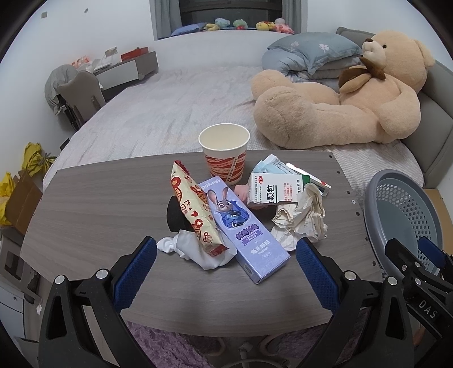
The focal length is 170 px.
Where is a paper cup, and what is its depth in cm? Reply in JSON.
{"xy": [224, 151], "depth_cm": 21.8}
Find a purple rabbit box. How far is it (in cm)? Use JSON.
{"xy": [241, 226], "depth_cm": 19.9}
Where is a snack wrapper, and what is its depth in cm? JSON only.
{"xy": [196, 209], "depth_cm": 17.4}
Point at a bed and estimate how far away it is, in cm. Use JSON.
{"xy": [170, 104], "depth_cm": 75.6}
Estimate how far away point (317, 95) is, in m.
0.60
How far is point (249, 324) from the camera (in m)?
0.15
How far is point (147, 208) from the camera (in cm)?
25.8
